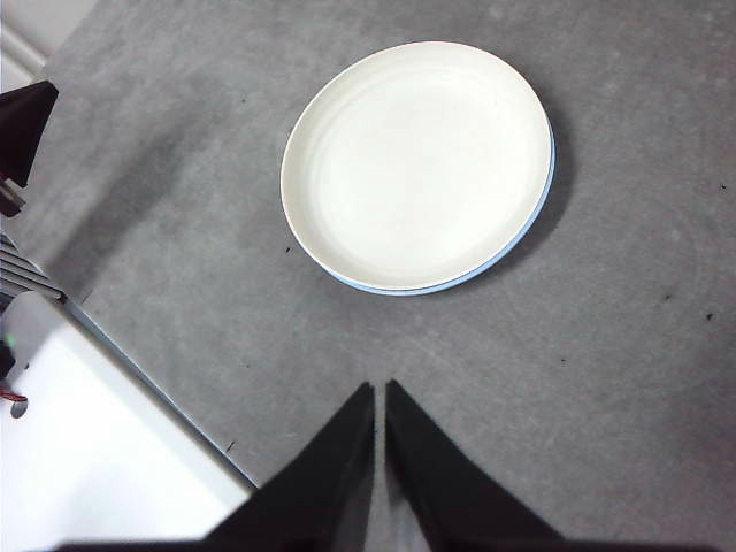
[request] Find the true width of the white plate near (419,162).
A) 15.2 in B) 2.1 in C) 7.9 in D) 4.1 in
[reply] C)
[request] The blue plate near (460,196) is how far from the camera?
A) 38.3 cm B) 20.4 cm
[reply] A)
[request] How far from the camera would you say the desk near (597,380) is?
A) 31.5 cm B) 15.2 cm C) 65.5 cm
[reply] A)
